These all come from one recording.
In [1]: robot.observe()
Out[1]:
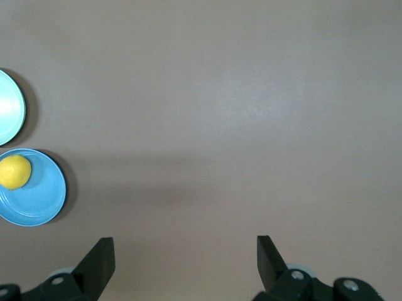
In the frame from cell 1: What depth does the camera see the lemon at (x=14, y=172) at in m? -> 0.563 m
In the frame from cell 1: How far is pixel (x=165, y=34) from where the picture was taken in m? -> 0.572 m
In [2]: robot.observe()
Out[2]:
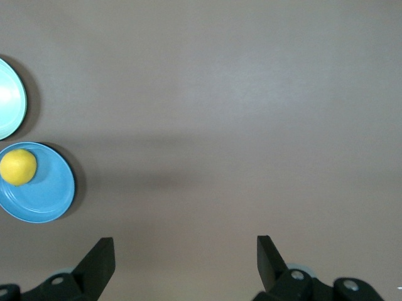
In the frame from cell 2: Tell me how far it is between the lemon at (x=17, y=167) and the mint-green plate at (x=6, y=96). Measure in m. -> 0.161 m
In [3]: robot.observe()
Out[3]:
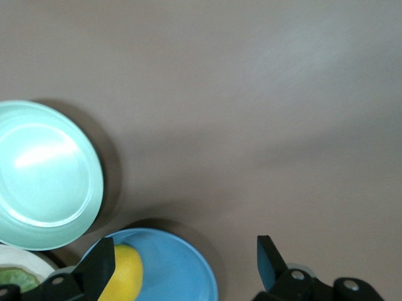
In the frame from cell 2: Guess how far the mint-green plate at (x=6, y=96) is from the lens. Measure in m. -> 0.540 m
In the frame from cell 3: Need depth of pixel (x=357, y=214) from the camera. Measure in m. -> 0.317 m
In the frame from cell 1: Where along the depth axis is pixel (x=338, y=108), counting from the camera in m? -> 0.582 m
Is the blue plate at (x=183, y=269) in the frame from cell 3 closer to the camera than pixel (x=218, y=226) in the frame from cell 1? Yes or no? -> yes
